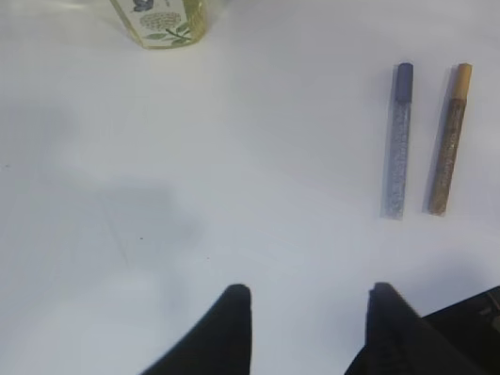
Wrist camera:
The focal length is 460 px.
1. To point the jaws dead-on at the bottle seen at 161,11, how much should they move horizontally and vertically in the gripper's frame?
left: 0.101 m, up: 0.074 m
